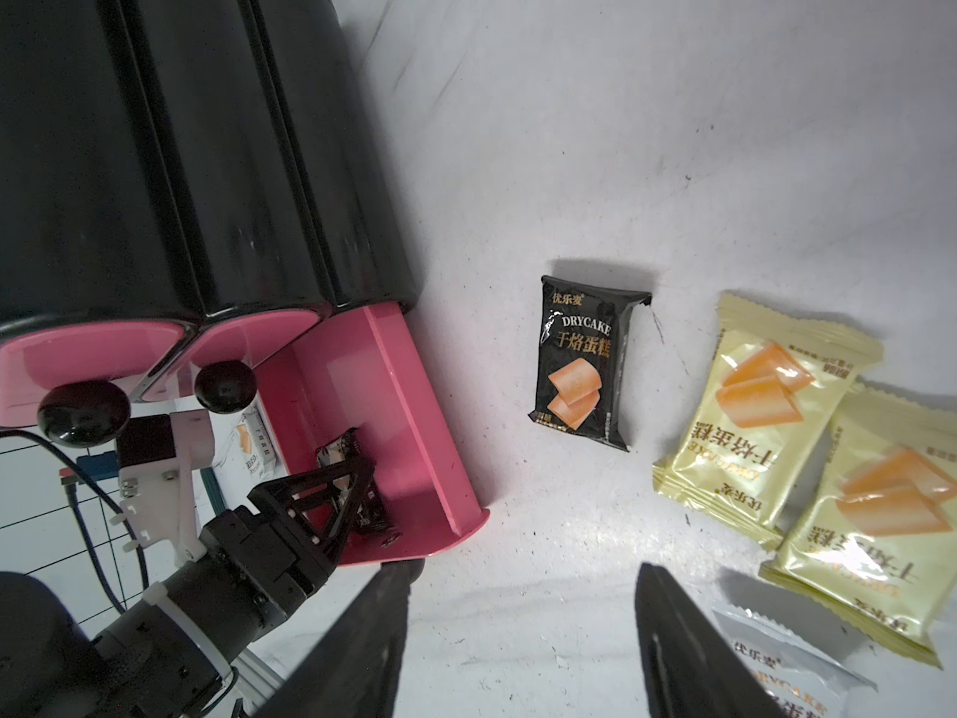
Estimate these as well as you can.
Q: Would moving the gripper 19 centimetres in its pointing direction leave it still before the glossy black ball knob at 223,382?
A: Nope.
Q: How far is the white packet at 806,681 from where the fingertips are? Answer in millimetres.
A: About 153 millimetres.
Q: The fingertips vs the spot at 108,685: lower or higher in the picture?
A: In the picture, the fingertips appear higher than the spot at 108,685.
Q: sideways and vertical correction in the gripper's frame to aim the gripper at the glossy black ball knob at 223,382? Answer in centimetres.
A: Move the gripper 17.6 centimetres left and 2.6 centimetres down.
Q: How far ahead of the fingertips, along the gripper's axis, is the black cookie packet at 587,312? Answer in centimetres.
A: Roughly 11.1 centimetres ahead of the tips.
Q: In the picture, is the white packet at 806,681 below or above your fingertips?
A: In the picture, the white packet at 806,681 is below the fingertips.
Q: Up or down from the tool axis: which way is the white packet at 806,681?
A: In the tool frame, the vertical direction toward the white packet at 806,681 is down.
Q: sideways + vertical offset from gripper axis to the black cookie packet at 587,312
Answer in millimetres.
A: To center the black cookie packet at 587,312 on the tool axis, the gripper moves 26 millimetres right and 24 millimetres up.
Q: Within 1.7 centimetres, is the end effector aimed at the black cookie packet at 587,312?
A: Nope.
